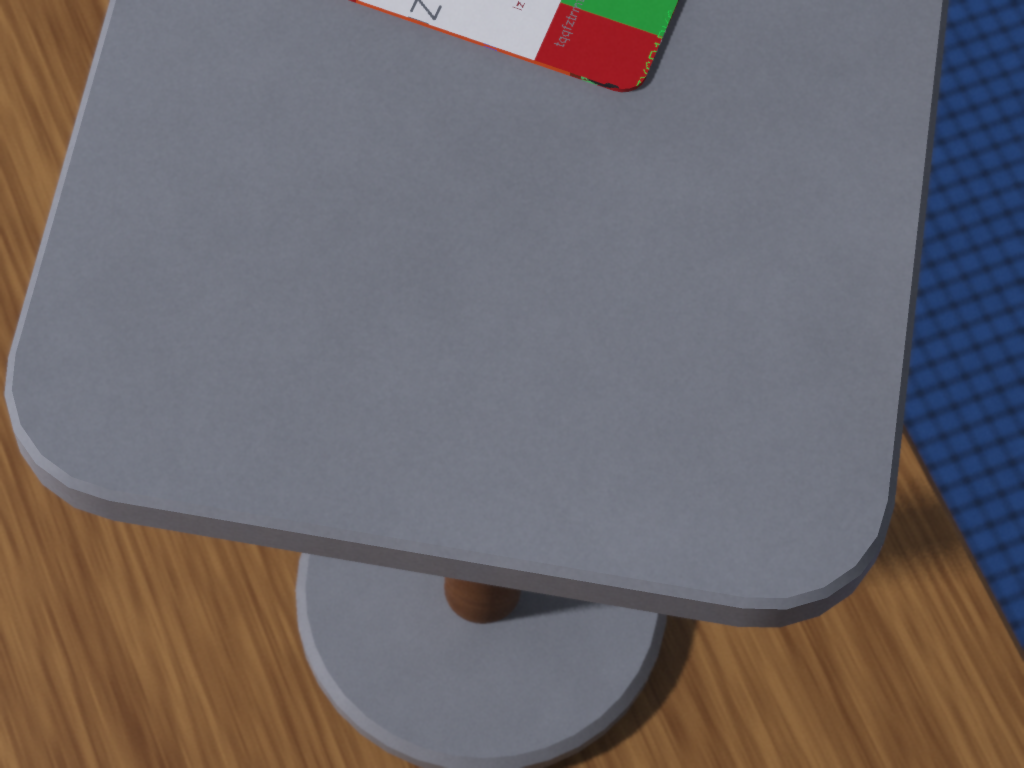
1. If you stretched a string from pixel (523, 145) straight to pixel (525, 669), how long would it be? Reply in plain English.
From pixel (523, 145) to pixel (525, 669) it is 204 mm.
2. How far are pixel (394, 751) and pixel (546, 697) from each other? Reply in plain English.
The vector from pixel (394, 751) to pixel (546, 697) has a length of 32 mm.
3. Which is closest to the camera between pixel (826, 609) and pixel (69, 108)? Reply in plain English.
Between pixel (826, 609) and pixel (69, 108), the one that comes first in depth is pixel (826, 609).
